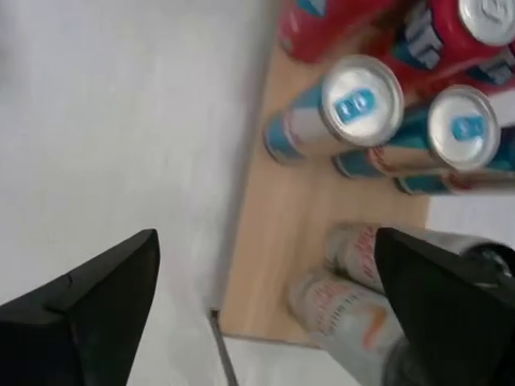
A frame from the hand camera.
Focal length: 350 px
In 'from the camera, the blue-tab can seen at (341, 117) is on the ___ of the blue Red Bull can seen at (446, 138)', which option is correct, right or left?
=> Left
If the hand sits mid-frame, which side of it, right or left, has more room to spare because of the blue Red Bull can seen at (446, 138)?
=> Left
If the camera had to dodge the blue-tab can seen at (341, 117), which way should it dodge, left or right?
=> Left
